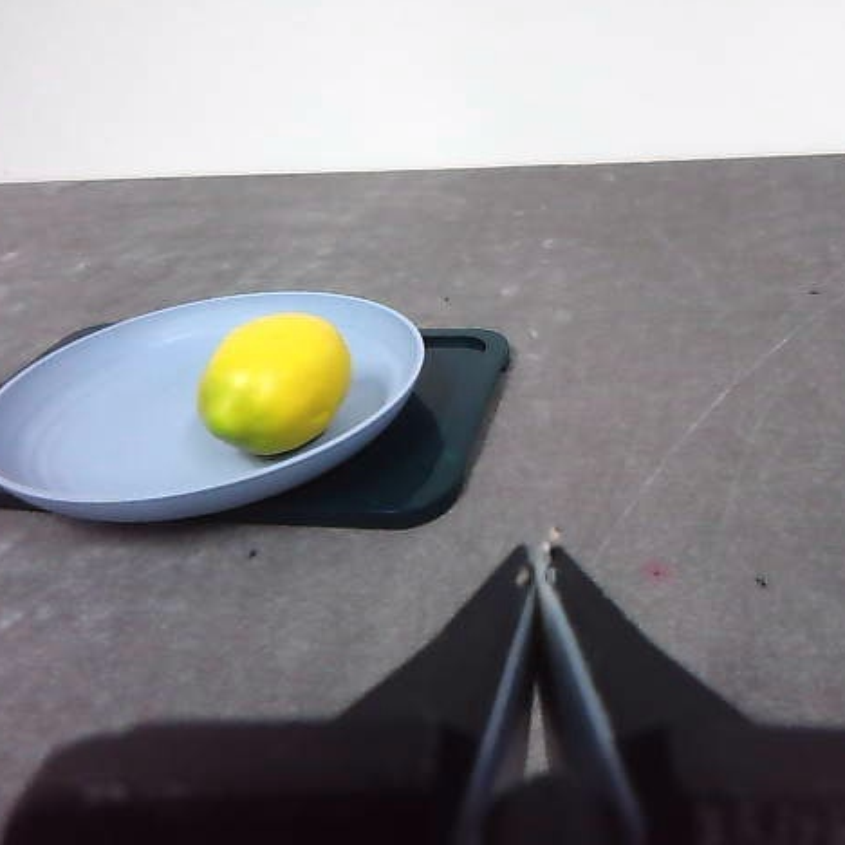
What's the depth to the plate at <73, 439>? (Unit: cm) About 38.5 cm
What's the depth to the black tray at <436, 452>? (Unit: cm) About 36.8 cm
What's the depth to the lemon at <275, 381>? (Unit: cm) About 33.9 cm
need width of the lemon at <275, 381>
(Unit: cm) About 5.6 cm
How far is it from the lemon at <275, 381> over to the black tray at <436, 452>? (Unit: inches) About 3.0 in
